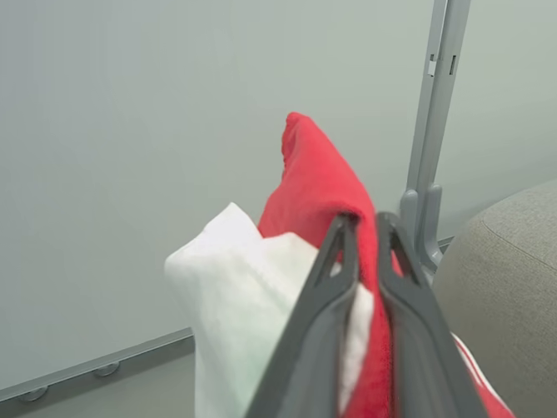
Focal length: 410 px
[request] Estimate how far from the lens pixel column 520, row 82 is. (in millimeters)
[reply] 774 millimeters
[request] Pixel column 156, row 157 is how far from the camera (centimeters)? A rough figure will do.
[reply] 55 centimeters
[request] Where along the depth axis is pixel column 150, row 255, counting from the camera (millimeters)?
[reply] 605 millimeters
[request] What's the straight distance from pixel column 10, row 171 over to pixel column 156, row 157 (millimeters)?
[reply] 150 millimeters
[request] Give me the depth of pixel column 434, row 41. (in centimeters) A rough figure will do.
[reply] 65 centimeters
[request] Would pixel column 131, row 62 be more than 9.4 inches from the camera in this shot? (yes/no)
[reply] Yes
